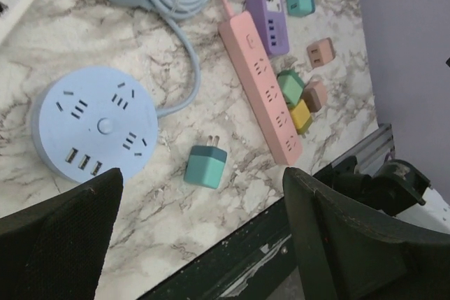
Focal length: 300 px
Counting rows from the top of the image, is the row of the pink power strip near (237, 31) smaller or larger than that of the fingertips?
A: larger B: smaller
B

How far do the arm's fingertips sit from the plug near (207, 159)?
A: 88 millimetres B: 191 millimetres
B

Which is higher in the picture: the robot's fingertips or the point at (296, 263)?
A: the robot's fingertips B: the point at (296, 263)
A

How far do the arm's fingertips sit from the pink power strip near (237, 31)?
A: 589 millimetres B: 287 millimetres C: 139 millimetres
B

